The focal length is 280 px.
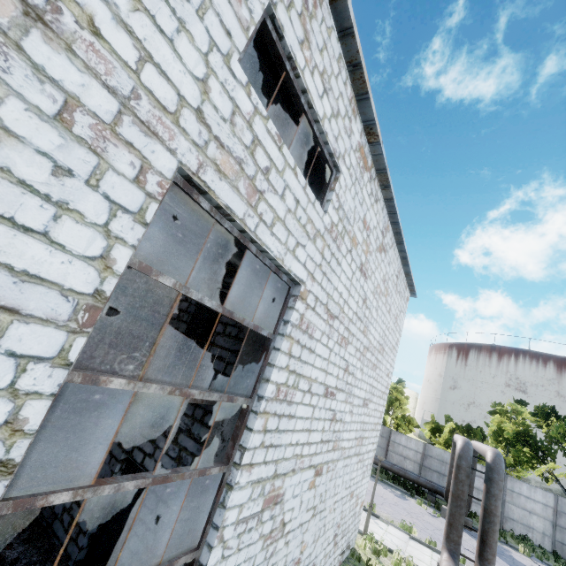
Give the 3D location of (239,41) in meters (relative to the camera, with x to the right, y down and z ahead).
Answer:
(-0.49, -2.68, 3.14)

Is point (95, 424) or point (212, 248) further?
point (95, 424)

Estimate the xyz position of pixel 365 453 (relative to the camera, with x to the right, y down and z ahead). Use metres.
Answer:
(3.15, 6.49, 10.78)

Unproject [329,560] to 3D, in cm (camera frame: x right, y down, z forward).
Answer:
(142, 848, 866)

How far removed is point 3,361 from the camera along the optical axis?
6.12 feet

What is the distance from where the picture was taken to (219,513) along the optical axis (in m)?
4.07

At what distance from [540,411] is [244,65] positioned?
111 ft

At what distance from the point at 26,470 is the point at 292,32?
11701 millimetres

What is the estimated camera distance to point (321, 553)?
312 inches

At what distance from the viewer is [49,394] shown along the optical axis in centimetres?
210

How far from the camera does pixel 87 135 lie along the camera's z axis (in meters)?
2.09

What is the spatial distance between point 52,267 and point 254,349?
151 inches

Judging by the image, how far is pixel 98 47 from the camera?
2070 millimetres

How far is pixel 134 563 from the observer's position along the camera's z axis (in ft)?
17.0

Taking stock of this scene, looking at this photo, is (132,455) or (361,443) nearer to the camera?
(132,455)

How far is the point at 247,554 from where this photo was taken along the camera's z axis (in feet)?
15.4

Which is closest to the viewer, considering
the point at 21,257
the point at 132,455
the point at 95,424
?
the point at 21,257

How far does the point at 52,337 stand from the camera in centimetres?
207

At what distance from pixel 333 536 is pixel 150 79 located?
11741 millimetres

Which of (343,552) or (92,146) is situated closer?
(92,146)

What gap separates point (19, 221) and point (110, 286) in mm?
728

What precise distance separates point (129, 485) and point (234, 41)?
483 centimetres

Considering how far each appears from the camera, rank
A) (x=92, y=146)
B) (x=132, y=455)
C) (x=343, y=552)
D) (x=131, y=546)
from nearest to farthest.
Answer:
(x=92, y=146), (x=131, y=546), (x=132, y=455), (x=343, y=552)
